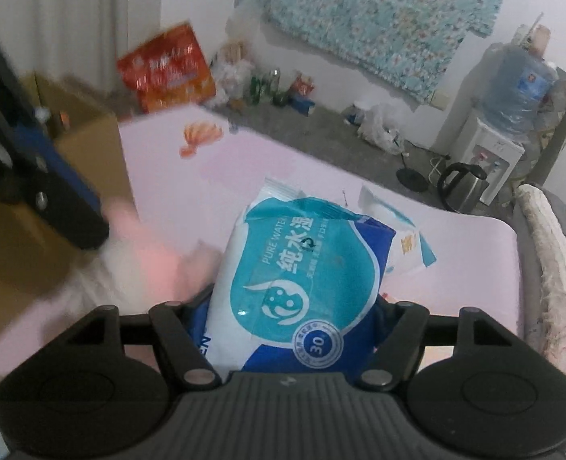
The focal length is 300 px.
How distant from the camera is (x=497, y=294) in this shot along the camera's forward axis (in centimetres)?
22.6

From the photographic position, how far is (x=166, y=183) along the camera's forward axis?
29.6 centimetres

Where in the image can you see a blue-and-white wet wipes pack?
(304, 278)

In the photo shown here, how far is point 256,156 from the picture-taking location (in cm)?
35.1

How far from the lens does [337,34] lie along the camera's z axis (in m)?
1.22

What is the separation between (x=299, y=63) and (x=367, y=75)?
0.36 m

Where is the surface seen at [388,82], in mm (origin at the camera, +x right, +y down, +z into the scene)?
(510, -720, 1291)

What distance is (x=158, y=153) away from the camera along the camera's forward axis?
1.094 feet

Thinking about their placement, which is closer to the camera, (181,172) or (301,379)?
(301,379)

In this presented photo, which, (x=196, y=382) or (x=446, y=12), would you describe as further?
(x=446, y=12)

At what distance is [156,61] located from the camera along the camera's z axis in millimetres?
1100

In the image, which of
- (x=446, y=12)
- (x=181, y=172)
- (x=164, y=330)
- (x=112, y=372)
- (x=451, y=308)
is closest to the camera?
(x=112, y=372)

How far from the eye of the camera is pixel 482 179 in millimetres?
1002

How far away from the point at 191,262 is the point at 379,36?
4.602 ft

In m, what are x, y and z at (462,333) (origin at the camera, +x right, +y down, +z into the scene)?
(0.049, 0.028, 0.069)

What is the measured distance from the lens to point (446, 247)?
27.6cm

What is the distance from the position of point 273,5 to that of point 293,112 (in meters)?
0.59

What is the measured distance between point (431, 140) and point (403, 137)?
0.492 feet
